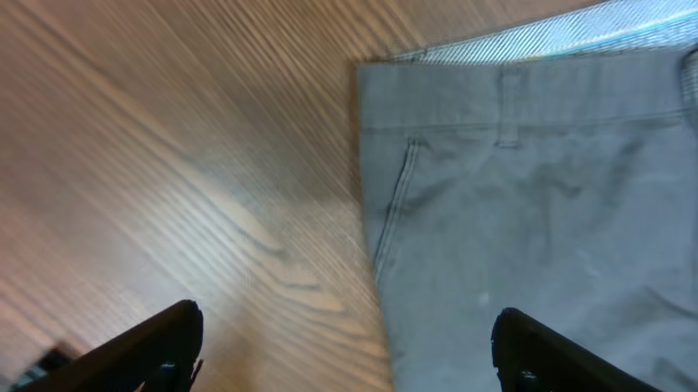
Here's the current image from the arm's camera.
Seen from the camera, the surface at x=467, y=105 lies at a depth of 8.9 inches.
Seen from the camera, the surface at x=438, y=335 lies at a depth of 11.0 inches.
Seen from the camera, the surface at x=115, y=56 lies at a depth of 8.6 inches.
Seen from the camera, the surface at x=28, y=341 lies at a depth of 11.3 inches.
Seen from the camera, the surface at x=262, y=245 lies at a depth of 10.2 inches.
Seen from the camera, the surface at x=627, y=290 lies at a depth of 10.5 inches.
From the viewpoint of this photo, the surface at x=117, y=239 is 10.2 inches away.
